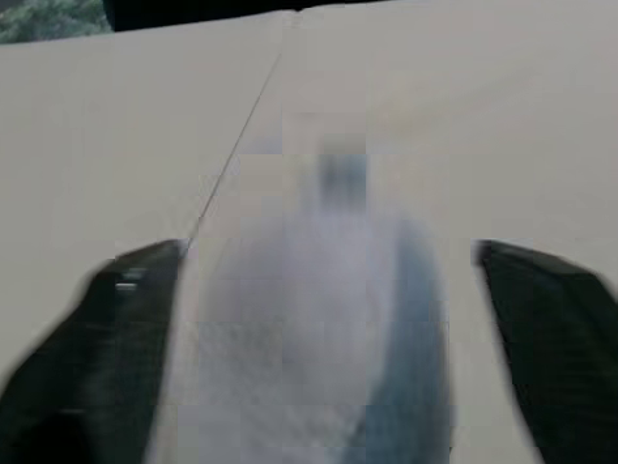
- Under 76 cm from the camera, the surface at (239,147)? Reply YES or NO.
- YES.
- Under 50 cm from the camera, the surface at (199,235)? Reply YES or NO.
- YES.
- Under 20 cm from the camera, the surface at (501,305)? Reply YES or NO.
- YES.
